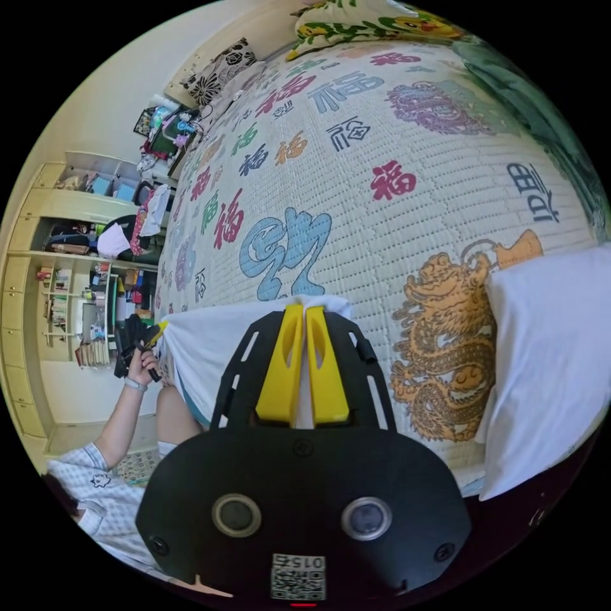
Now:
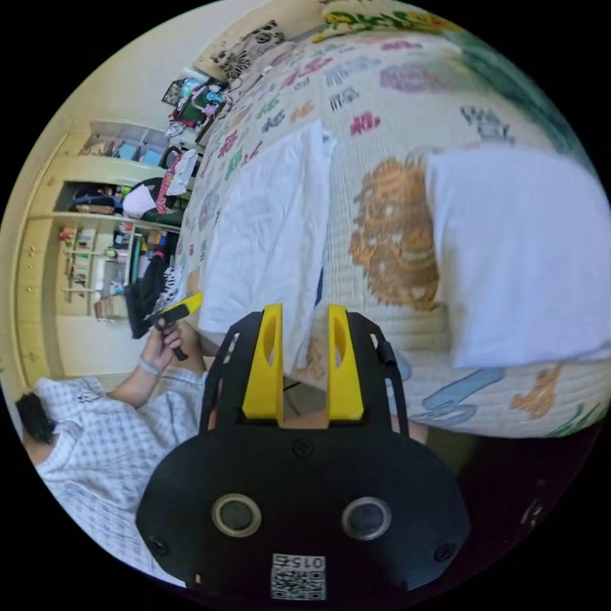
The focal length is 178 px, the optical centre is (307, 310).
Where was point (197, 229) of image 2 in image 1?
[175, 287]
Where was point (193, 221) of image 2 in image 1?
[170, 275]
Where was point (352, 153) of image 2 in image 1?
[383, 234]
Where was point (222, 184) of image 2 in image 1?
[198, 238]
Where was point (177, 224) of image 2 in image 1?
[154, 264]
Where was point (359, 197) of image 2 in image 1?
[401, 312]
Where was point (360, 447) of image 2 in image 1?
on the gripper
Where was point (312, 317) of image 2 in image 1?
hidden
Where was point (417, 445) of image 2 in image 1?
on the gripper
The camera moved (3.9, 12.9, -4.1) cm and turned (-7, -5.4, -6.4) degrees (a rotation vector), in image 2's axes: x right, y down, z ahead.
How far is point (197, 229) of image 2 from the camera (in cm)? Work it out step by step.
Same point in image 1: (175, 287)
Lens distortion: too large to triangulate
Estimated depth ≈ 60.9 cm
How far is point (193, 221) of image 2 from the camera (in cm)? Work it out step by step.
Same point in image 1: (170, 275)
Lens distortion: too large to triangulate
Estimated depth ≈ 67.4 cm
